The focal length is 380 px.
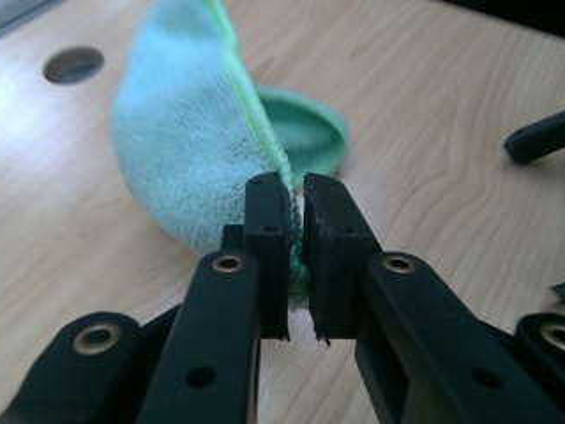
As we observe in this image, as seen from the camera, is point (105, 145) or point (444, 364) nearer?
point (444, 364)

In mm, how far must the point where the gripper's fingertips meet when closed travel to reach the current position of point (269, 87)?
207

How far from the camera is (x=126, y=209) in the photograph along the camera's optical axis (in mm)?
234

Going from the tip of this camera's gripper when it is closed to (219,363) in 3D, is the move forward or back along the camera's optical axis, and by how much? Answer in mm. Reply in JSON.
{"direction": "back", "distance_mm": 55}

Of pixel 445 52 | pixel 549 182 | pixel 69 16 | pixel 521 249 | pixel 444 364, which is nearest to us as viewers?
pixel 444 364

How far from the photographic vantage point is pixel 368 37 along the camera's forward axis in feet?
1.078

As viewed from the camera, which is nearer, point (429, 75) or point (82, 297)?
point (82, 297)

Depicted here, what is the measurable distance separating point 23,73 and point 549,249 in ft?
1.296

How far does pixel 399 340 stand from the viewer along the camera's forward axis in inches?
2.52

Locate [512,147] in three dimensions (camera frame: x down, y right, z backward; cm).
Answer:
(-4.1, 14.5, -24.6)

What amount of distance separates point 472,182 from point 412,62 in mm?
120

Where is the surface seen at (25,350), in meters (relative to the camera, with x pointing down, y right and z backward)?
(0.070, -0.131, -0.188)

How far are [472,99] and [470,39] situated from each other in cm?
7.5

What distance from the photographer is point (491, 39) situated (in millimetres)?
329

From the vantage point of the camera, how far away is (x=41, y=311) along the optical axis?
0.650ft

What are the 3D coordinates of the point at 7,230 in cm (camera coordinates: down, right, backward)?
(1.1, -16.7, -22.4)

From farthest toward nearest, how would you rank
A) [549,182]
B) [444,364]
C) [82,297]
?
[549,182], [82,297], [444,364]

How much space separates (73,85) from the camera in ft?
0.962

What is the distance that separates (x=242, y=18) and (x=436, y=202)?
0.774ft

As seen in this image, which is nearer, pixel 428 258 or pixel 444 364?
pixel 444 364

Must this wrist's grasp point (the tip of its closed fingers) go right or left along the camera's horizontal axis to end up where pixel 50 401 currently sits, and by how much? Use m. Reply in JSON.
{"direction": "left", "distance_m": 0.030}

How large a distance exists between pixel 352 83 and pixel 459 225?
135mm

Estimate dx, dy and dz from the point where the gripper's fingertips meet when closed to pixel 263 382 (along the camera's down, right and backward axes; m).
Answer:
(0.086, -0.009, -0.075)

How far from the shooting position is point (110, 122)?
27.2cm

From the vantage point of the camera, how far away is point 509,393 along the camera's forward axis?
5.0 centimetres

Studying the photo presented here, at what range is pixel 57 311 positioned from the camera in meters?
0.198

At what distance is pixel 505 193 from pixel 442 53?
0.139 metres
